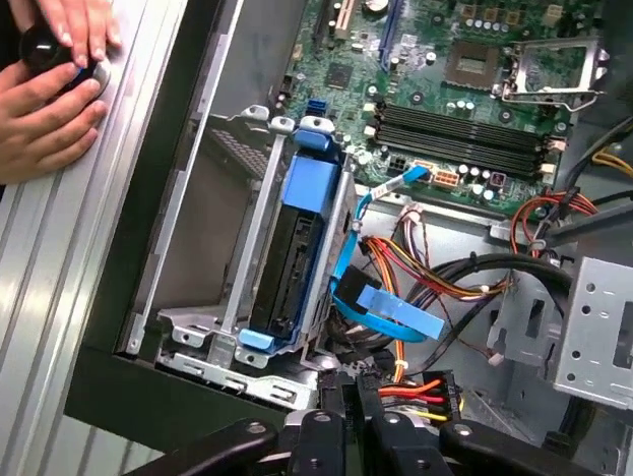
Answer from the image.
I need the actual distance from point x=543, y=167 to the metal drive cage located at x=200, y=212, not the on-screen one.
Answer:
26.1 centimetres
Is the camera closer to point x=215, y=406 than to the metal drive cage located at x=200, y=212? Return a boolean.
Answer:
True
Depth to point x=540, y=43, please.
Answer:
33.5 centimetres
